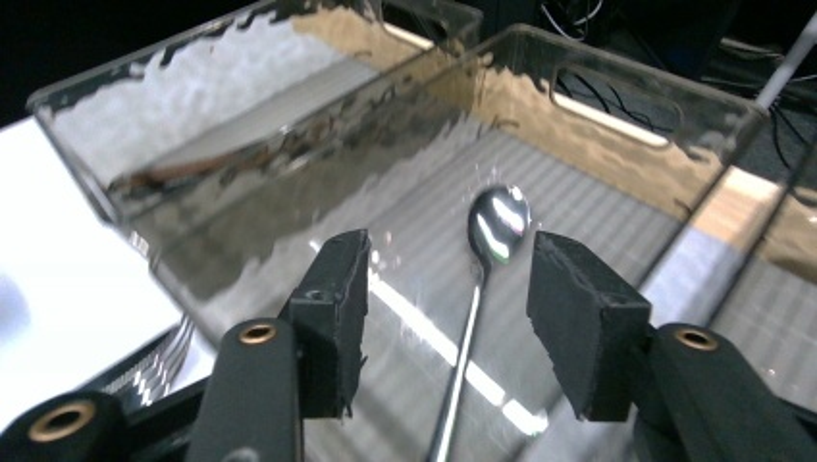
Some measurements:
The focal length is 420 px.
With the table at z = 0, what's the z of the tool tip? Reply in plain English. To bring its tips level with the table, the hand must descend 11.6 cm.
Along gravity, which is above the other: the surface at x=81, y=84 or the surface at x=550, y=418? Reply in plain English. The one that's higher is the surface at x=81, y=84.
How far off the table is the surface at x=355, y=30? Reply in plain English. Measured up from the table, the surface at x=355, y=30 is at 2.1 cm.
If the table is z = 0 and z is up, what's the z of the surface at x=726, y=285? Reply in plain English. The surface at x=726, y=285 is 0.0 cm above the table.
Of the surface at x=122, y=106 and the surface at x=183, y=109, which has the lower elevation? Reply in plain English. The one that's lower is the surface at x=183, y=109.
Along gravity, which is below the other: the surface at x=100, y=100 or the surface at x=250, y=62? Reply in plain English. Of the surface at x=100, y=100 and the surface at x=250, y=62, the surface at x=250, y=62 is lower.
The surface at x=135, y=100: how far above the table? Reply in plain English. Relative to the table, the height of the surface at x=135, y=100 is 4.8 cm.
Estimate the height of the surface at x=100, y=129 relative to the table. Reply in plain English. Relative to the table, the height of the surface at x=100, y=129 is 4.1 cm.
